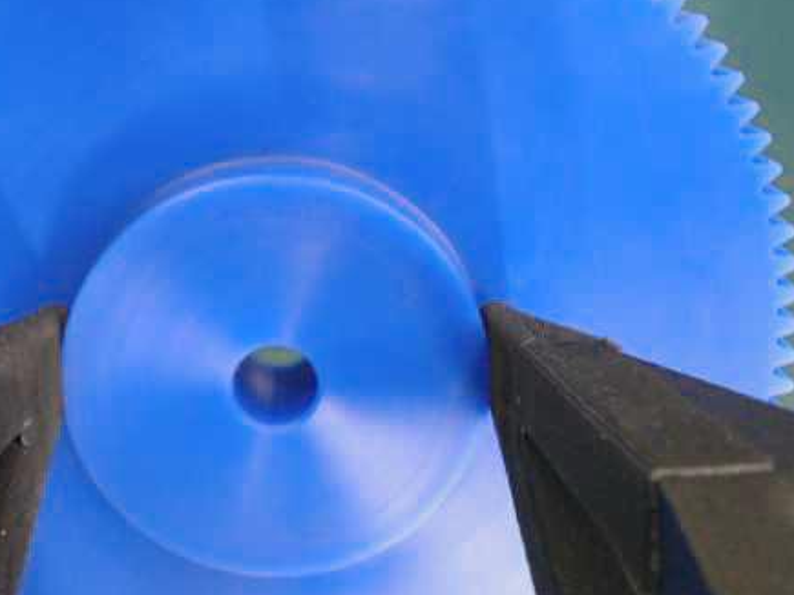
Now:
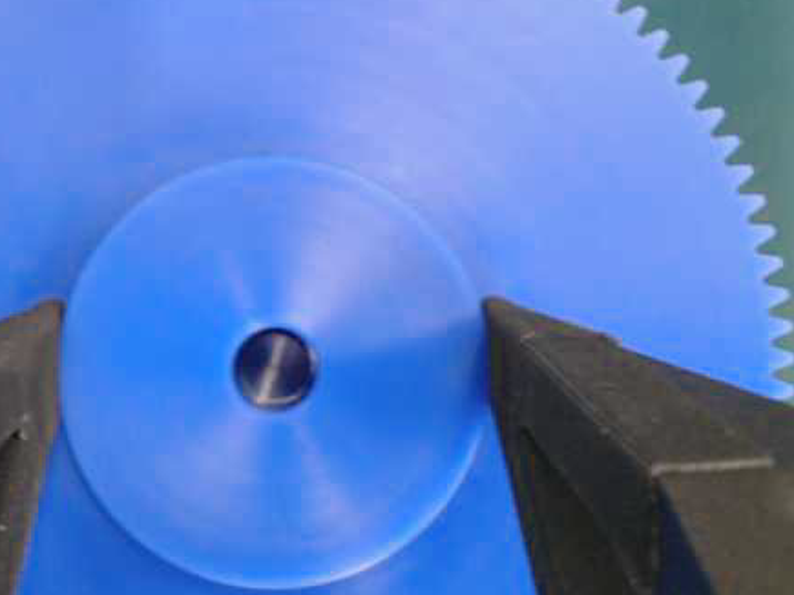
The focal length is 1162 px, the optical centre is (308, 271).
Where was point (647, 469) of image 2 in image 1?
on the gripper
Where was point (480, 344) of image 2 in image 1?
moved
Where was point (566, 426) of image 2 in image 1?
on the gripper
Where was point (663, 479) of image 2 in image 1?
on the gripper
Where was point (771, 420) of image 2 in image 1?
on the gripper
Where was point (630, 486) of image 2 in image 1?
on the gripper
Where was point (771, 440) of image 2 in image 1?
on the gripper
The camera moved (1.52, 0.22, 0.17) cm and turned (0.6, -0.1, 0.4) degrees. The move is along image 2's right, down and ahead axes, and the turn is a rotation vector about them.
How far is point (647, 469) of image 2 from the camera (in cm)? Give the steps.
Match in image 1: it moves with the camera, so can't triangulate
Estimated depth ≈ 9.8 cm
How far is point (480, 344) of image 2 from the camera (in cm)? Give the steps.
Match in image 1: it moved, so can't triangulate
Estimated depth ≈ 16.2 cm
